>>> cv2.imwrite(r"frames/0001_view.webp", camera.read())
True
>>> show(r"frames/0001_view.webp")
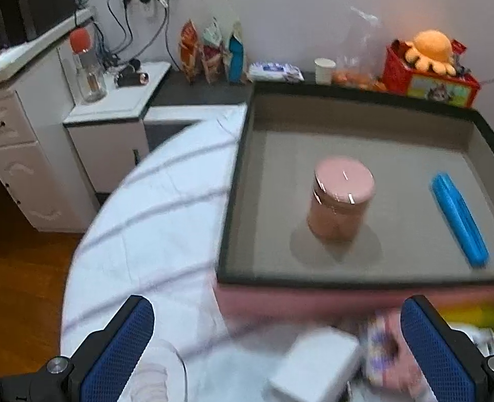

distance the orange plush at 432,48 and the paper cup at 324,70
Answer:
About 39.8 cm
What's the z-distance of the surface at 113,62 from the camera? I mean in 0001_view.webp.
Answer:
About 112.9 cm
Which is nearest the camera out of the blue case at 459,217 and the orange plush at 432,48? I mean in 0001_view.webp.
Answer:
The blue case
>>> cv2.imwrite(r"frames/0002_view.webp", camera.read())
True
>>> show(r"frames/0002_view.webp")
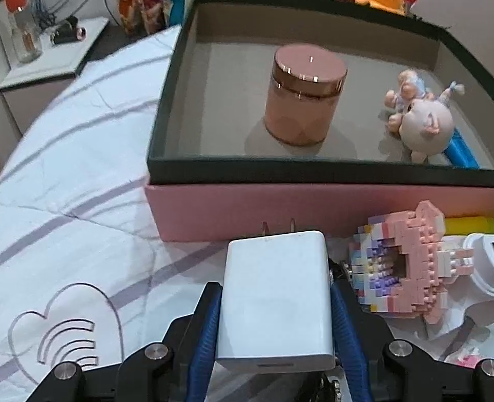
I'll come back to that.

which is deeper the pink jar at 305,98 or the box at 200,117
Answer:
The box
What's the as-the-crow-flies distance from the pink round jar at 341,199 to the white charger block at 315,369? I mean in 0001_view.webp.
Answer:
About 11.6 cm
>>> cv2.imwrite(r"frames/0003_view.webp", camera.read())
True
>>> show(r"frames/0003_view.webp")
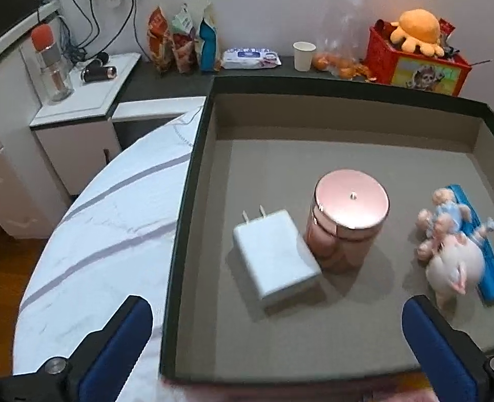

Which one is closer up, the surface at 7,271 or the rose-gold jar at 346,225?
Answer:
The rose-gold jar at 346,225
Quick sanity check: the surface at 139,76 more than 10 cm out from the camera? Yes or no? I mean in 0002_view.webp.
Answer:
Yes
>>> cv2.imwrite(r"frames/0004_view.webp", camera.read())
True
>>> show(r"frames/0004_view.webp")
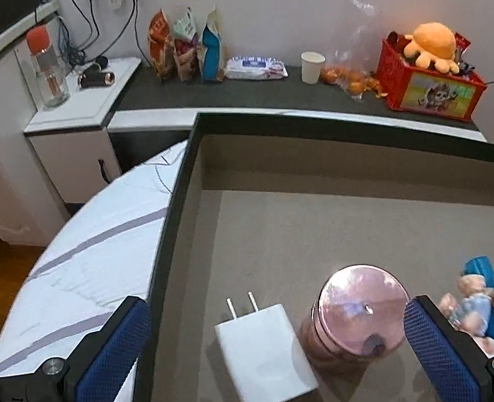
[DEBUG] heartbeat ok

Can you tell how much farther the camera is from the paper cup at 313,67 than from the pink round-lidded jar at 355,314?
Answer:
About 79.0 cm
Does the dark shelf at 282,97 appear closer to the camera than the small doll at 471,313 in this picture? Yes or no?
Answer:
No
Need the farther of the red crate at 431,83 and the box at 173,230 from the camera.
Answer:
The red crate
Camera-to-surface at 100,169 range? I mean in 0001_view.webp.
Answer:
About 109.7 cm
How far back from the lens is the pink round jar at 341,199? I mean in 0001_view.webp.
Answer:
About 21.5 cm
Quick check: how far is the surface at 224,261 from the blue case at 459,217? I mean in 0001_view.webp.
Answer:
About 22.0 cm
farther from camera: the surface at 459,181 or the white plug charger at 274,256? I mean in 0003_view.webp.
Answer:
The surface at 459,181
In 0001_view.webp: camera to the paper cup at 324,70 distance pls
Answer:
About 102.9 cm
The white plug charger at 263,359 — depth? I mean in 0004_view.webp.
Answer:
About 14.1 cm
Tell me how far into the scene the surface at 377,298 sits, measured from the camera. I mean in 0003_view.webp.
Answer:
About 18.9 cm
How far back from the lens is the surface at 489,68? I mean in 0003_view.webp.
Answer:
About 100.0 cm
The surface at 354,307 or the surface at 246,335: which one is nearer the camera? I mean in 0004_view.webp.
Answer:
The surface at 354,307
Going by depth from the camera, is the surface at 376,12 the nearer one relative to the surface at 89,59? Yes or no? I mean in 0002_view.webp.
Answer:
Yes
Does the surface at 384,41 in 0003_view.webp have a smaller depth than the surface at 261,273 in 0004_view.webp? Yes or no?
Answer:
No
